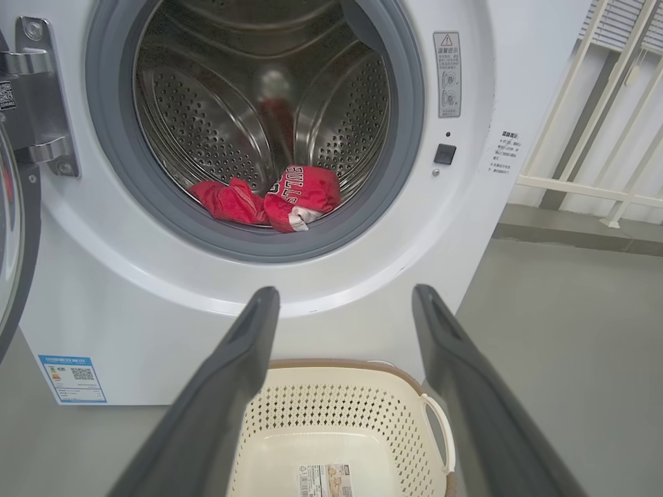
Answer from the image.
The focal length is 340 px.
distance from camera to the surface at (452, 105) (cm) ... 37
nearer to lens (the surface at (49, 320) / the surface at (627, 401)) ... surface at (49, 320)
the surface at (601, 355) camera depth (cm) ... 85
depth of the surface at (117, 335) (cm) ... 45
